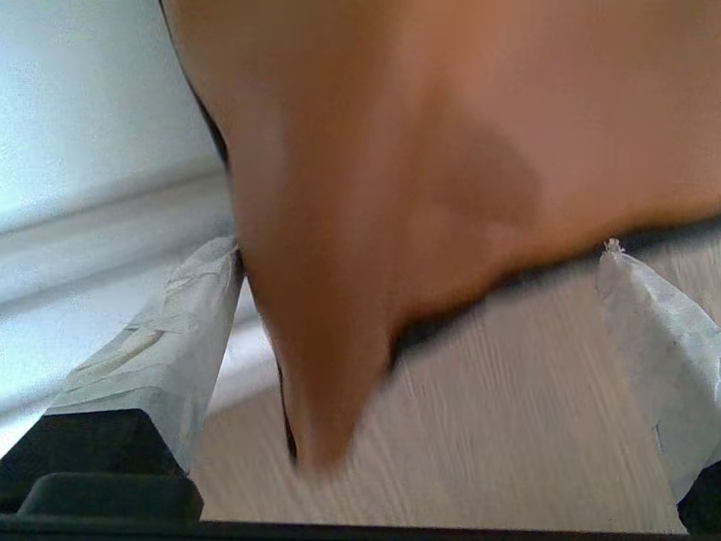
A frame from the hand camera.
> Find the distance between the point at x=586, y=375 and the camera. (in millimeters) Reply in plain English.
Looking through the camera, the point at x=586, y=375 is about 386 mm away.
> Tell me how far into the scene the point at x=154, y=75 sits, measured from the camera. (in millimeters) Reply in plain English.
The picture puts the point at x=154, y=75 at a depth of 243 mm.
> Is the point at x=22, y=113 more remote from the camera than the point at x=505, y=451?
No
> Compute the depth of the point at x=35, y=25 in camera coordinates. (in millimeters) Reply in plain English.
The point at x=35, y=25 has a depth from the camera of 230 mm.
> How far apart are the point at x=238, y=483 and the point at x=586, y=375 in real space, point to point? (in millimeters) Reply in plain English.
The actual distance between the point at x=238, y=483 and the point at x=586, y=375 is close to 277 mm.
> please estimate depth for the point at x=238, y=483
(in millimeters) Reply in plain English.
As far as I can tell, the point at x=238, y=483 is 307 mm from the camera.
> Let me know the depth of the point at x=101, y=95. (in millimeters) Reply in plain English.
The point at x=101, y=95 appears at a camera distance of 236 mm.
> how far is it the point at x=22, y=113 to the point at x=154, y=75
(in millimeters) Reply in plain English.
The actual distance between the point at x=22, y=113 and the point at x=154, y=75 is close to 60 mm.
